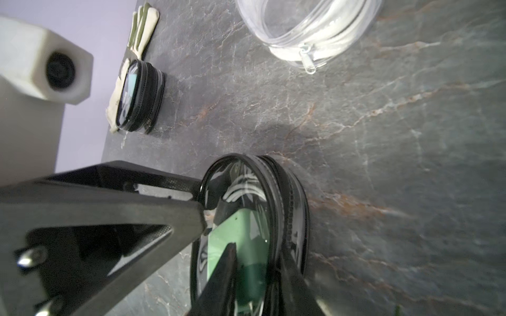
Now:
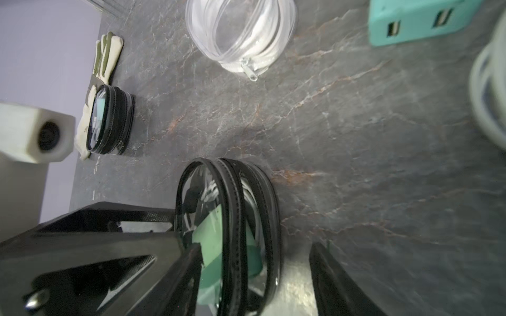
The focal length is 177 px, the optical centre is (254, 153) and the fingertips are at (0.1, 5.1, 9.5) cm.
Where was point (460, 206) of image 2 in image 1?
out of view
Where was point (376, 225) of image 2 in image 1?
[487, 310]
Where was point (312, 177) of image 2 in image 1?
[383, 215]
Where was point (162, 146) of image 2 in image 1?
[189, 134]
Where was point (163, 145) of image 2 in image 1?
[191, 133]
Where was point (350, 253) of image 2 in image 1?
out of view
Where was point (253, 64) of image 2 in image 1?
[314, 52]
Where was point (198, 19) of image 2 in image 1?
out of view
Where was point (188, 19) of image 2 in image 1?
out of view
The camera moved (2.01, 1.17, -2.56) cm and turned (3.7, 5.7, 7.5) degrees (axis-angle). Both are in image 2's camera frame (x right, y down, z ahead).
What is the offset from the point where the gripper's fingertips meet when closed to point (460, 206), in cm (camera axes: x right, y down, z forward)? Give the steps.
In image 1: out of view, so can't triangulate
Depth ≈ 8.1 cm
Right of the camera = (x - centre x) * depth / focal length = (460 - 254) * 8.1 / 177 = 9.4 cm
Down from the camera = (y - centre y) * depth / focal length = (206 - 153) * 8.1 / 177 = 2.4 cm
Offset = (right, down, depth) - fingertips = (9.4, 2.4, 8.1) - (0.1, 5.1, 9.5) = (9.3, -2.7, -1.4) cm
Would closing now pinch that exact spot? no
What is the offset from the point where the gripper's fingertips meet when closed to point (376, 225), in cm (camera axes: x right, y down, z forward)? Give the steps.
In image 1: (487, 310)
Lens distortion: small
Corrected for the turn = (487, 310) rotated by (-3.7, -5.7, -7.5) degrees = (471, 281)
Shift in x = 471 - 376 = 95 px
Pixels from centre = 471 - 254 = 217 px
Depth = (focal length * move right - pixels from centre * move ahead) / shift = (177 * 2.01 - 217 * (-2.56)) / 95 = (355.77 - (-555.52)) / 95 = 911.29 / 95 = 9.6 cm
Right of the camera ≈ 6.6 cm
Down from the camera ≈ 3.6 cm
Offset = (right, down, depth) - fingertips = (6.6, 3.6, 9.6) - (0.1, 5.1, 9.5) = (6.5, -1.5, 0.1) cm
Would closing now pinch that exact spot? no
